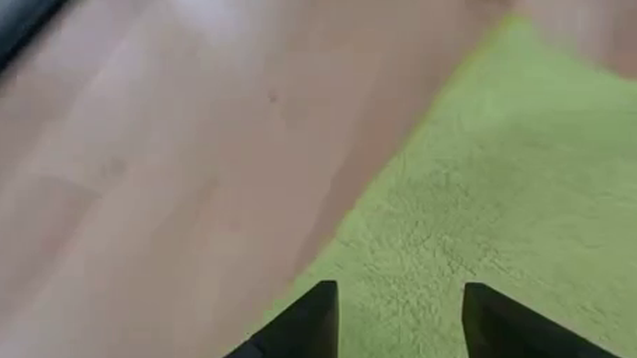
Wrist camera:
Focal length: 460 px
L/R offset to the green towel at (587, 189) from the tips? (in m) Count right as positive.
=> +0.082
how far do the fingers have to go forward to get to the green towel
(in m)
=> 0.082
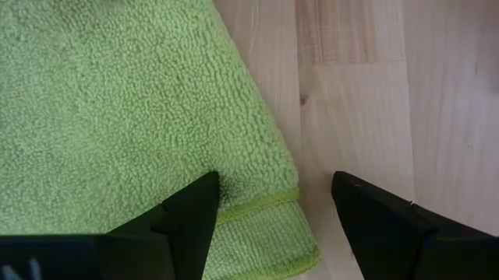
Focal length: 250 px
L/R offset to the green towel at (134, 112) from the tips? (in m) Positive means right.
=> -0.062
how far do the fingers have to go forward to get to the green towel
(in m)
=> 0.013
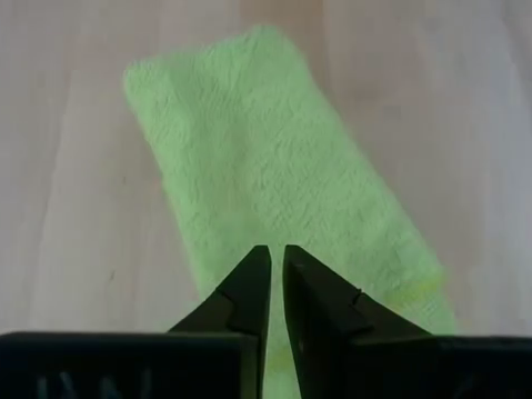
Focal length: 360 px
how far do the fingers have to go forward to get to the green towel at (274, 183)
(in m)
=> 0.056
